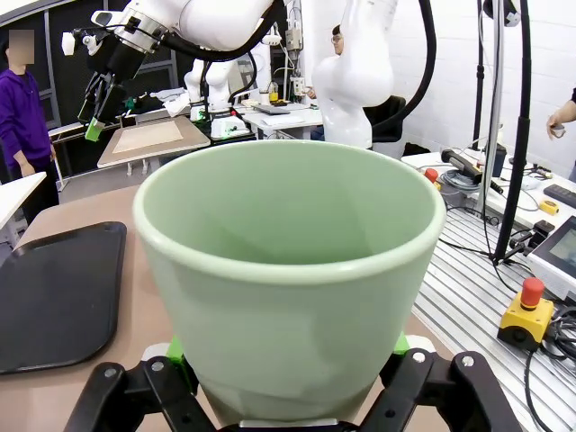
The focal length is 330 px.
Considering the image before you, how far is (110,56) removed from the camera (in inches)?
16.55

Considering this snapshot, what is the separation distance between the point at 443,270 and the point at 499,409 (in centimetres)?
61.2

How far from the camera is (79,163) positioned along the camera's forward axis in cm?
393.2

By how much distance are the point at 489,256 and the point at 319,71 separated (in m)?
0.57

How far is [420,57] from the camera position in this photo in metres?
2.60

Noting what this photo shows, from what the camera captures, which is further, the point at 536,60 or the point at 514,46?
the point at 514,46

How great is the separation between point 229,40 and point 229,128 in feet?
4.32

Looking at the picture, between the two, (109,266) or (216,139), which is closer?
(109,266)

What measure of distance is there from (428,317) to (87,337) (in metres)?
0.51

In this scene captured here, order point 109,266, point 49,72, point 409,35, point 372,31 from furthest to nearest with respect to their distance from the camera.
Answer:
point 49,72 → point 409,35 → point 372,31 → point 109,266

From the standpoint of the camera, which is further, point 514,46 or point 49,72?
point 49,72

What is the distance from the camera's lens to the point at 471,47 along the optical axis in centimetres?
200.4

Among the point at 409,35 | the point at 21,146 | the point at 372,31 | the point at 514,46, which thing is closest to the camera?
the point at 372,31

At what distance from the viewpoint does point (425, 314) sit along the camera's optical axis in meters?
0.52

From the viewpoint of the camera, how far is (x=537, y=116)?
1636 mm

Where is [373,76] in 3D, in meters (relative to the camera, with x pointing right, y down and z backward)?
(0.168, -0.283, -0.578)

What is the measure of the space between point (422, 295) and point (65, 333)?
0.57 m

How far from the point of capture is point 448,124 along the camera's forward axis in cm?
252.8

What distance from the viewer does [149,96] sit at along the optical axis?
343.2 centimetres

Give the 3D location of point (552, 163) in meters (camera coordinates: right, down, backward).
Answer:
(1.744, -0.382, -1.613)

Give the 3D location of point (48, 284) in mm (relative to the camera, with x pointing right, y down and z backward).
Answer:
(-363, 96, -396)

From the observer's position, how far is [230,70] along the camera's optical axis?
173.1 centimetres

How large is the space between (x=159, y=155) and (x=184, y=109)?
2098 mm
